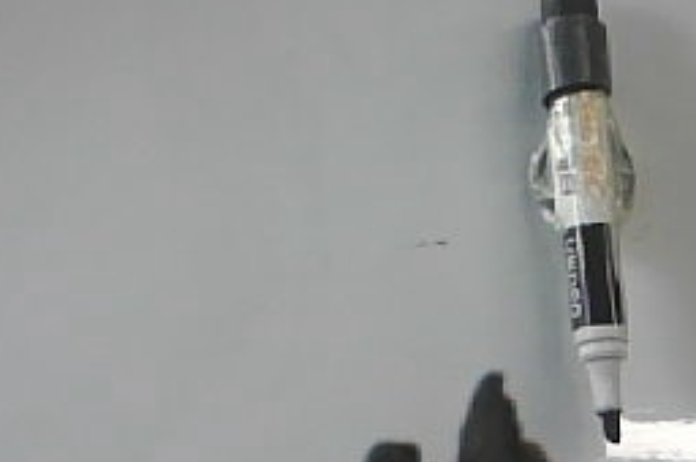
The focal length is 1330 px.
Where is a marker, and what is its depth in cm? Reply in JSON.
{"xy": [577, 199], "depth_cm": 36.3}
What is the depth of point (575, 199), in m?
0.364
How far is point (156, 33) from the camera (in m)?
0.407
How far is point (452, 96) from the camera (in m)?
0.399
